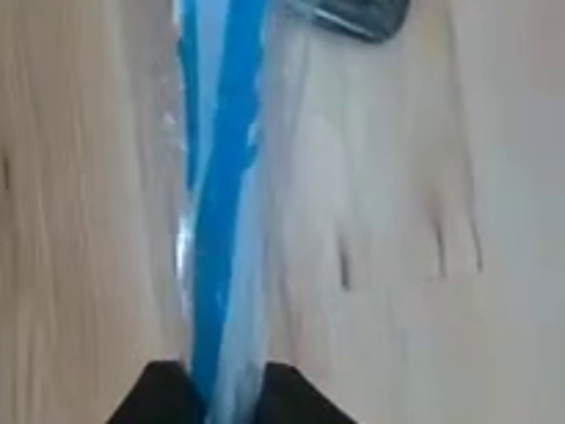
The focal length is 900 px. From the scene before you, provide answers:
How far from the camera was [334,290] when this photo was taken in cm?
23.7

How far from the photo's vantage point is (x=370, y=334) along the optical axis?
23.9cm

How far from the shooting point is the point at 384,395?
0.239 metres

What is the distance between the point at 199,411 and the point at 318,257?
14.7 centimetres

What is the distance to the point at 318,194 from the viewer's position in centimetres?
23.7

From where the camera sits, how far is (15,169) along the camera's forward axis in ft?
0.714

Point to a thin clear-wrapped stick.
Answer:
(216, 81)

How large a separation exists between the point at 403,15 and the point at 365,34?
0.039ft

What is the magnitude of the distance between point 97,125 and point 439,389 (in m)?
0.112

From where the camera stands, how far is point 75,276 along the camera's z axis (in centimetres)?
22.0

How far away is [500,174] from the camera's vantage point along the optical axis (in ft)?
0.821

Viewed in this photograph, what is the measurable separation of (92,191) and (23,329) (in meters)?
0.039

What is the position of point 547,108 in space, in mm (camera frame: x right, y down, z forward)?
(69, -27, 255)

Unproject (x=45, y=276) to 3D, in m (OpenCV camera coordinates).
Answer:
(-0.059, 0.016, 0.218)

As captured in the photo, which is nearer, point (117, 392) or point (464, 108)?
point (117, 392)

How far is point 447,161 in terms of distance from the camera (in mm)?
247

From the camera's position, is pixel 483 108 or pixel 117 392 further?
pixel 483 108
